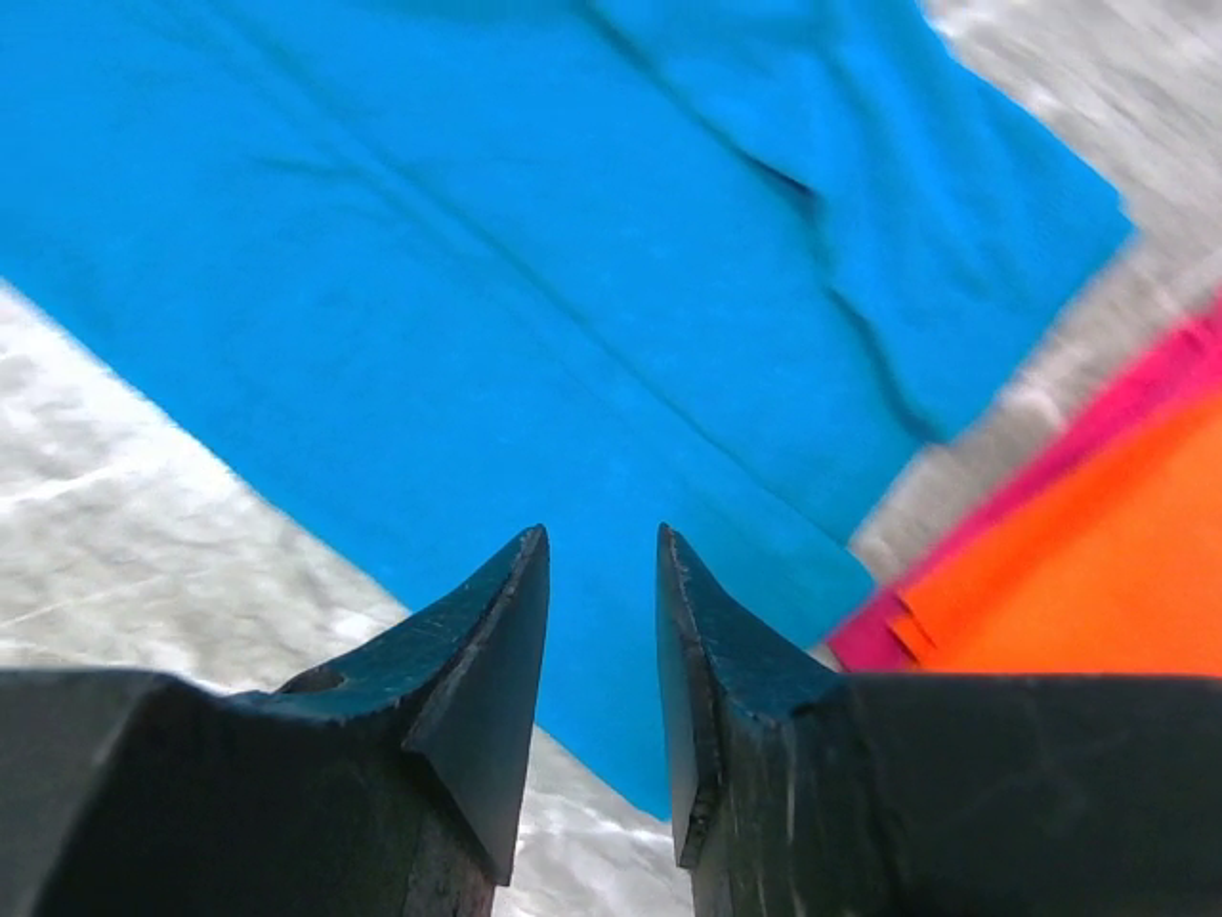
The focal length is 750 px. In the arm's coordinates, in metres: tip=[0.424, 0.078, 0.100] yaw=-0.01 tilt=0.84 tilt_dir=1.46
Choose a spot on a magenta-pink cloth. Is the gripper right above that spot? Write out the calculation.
Magenta-pink cloth: at (1180, 367)
Where the gripper would land: (580, 504)
Offset right in the picture ≈ 0.188 m
Offset up in the picture ≈ 0.043 m
Picture right, in the arm's axes = (cos(yaw), sin(yaw)) = (cos(-0.01), sin(-0.01)) = (1.000, -0.010)
Picture up, in the arm's axes = (-sin(yaw), cos(yaw)) = (0.010, 1.000)
Move = offset right × picture right + offset up × picture up = 0.188 × (1.000, -0.010) + 0.043 × (0.010, 1.000) = (0.188, 0.041) m
Target = tip + move = (0.424, 0.078) + (0.188, 0.041) = (0.612, 0.119) m
Length of the move = √(0.188² + 0.041²) = 0.192 m
Lined up (within 0.02 m)? 0.192 ≥ 0.02, so no
